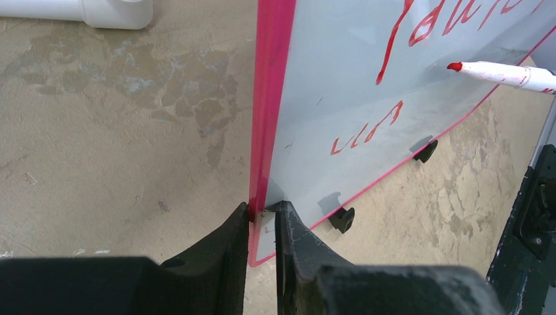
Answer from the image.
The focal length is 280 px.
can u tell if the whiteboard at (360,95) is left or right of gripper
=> The answer is right.
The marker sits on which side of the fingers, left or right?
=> The answer is right.
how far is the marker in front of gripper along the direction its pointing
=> Looks like 2.9 cm.
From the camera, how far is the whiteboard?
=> It's 11.2 cm away.
